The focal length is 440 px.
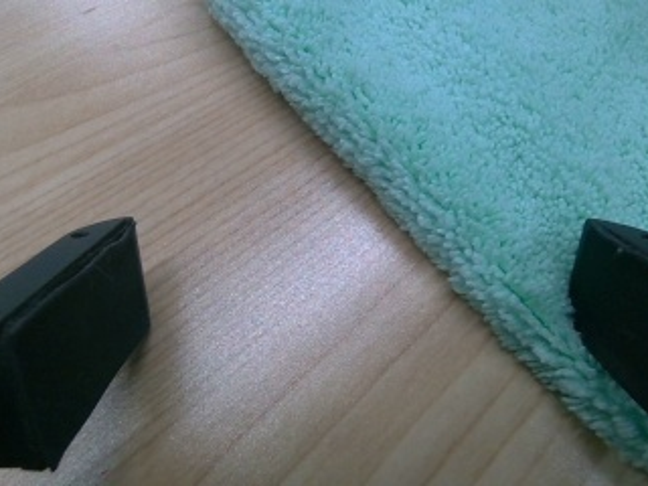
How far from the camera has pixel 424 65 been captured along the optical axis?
0.11 metres

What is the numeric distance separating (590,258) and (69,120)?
0.13m

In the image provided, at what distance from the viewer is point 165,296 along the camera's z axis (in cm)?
9.8

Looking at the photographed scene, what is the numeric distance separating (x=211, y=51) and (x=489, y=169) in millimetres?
85

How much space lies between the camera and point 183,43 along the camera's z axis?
0.13 metres

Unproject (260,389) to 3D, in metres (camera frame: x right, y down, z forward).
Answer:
(-0.013, 0.030, 0.090)

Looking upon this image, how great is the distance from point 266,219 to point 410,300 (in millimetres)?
39

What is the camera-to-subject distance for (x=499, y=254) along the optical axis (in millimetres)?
89

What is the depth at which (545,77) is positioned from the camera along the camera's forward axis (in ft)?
0.36

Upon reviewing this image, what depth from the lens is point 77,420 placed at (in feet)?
0.21

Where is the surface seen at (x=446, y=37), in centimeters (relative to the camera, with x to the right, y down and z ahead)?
(3.2, -5.3, 11.3)

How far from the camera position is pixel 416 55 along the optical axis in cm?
10.8

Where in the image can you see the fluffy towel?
(547,130)

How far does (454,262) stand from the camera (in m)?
0.09
